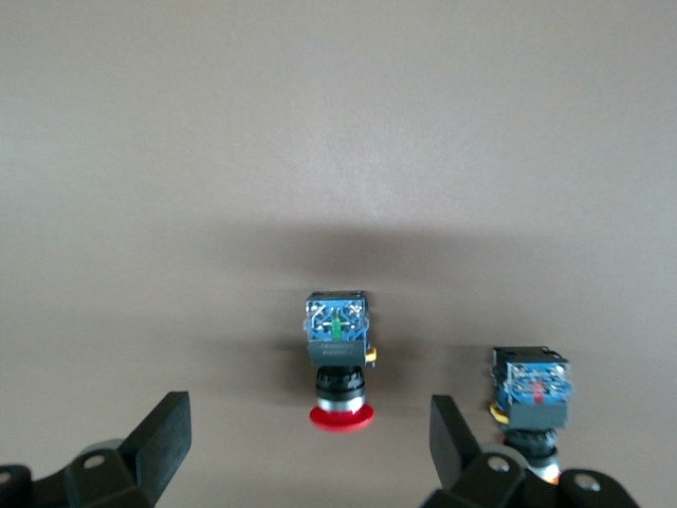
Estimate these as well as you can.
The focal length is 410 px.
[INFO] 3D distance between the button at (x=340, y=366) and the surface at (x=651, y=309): 188 millimeters
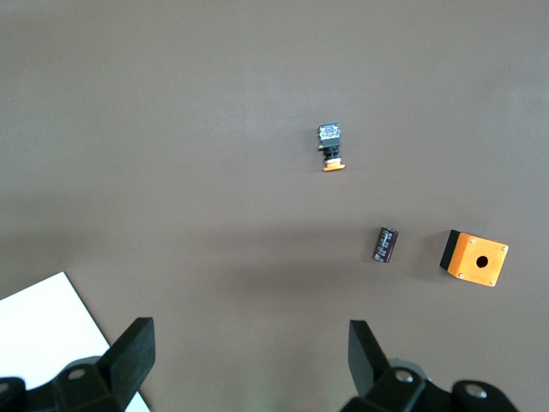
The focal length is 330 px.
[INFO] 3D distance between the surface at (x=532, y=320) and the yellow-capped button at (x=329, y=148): 531 millimeters
